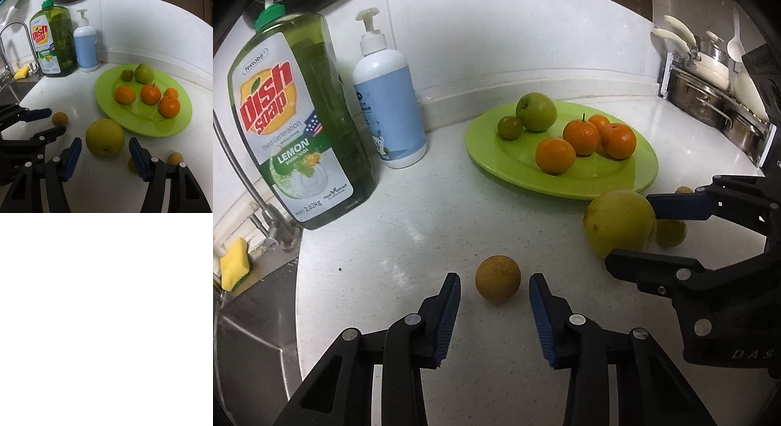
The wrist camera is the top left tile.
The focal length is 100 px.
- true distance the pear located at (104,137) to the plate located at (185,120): 15.4 cm
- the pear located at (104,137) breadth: 4.8 cm
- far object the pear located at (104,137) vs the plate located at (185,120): the plate
